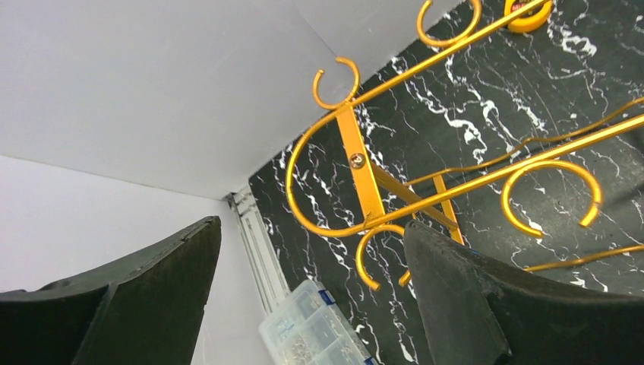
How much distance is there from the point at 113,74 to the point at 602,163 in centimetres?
61.4

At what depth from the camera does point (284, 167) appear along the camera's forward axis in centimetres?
65.8

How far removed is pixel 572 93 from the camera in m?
0.422

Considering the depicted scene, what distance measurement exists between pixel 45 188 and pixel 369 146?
48.8cm

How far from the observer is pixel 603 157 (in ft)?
1.288

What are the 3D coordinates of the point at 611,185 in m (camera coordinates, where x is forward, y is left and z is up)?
(0.383, -0.350, 0.000)

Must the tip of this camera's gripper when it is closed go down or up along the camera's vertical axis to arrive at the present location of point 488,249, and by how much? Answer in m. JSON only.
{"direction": "down", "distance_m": 0.067}

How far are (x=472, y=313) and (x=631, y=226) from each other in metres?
0.424

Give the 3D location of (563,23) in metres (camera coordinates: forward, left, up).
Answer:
(0.443, -0.339, 0.222)

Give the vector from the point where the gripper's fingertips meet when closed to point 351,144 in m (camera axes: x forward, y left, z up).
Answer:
(0.050, -0.024, 0.043)

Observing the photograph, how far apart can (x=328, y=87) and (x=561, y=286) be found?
541 millimetres

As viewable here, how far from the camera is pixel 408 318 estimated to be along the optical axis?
0.474m

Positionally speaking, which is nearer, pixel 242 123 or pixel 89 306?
pixel 89 306

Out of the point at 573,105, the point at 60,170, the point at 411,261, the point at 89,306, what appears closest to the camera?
the point at 89,306

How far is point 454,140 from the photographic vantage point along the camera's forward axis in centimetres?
49.1

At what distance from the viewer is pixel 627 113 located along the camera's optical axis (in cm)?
38.8

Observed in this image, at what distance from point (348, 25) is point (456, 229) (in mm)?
332

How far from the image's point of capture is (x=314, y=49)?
50.1 centimetres

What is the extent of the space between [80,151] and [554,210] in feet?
2.168

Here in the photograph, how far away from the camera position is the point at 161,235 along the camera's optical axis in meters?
0.564

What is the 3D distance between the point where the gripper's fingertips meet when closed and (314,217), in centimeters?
44.7

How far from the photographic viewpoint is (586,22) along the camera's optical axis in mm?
429

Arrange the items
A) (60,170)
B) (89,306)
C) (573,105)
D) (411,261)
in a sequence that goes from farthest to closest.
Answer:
1. (60,170)
2. (573,105)
3. (411,261)
4. (89,306)

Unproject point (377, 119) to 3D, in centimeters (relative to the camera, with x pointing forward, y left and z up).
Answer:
(56.9, -10.6, 11.5)

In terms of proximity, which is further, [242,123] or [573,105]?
[242,123]

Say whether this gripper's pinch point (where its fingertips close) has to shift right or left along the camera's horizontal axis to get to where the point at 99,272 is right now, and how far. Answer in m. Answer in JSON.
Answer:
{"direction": "left", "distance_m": 0.054}

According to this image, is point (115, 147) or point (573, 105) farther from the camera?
point (115, 147)
